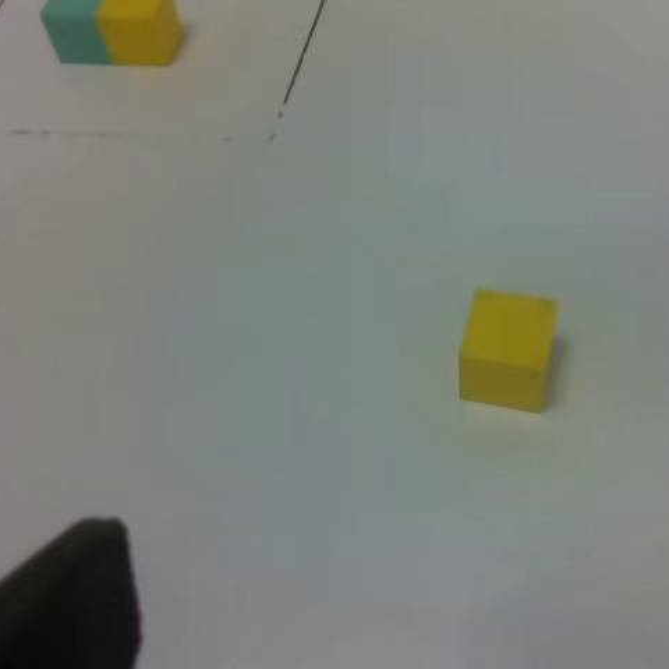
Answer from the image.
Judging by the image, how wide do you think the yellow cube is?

0.041 m

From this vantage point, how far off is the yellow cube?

0.388 m

